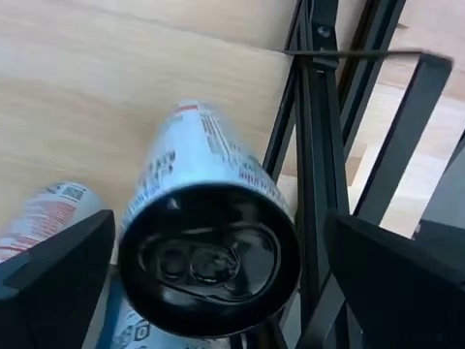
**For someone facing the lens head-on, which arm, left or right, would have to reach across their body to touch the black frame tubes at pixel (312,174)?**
Right

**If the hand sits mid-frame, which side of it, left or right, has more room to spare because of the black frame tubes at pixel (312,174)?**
Left

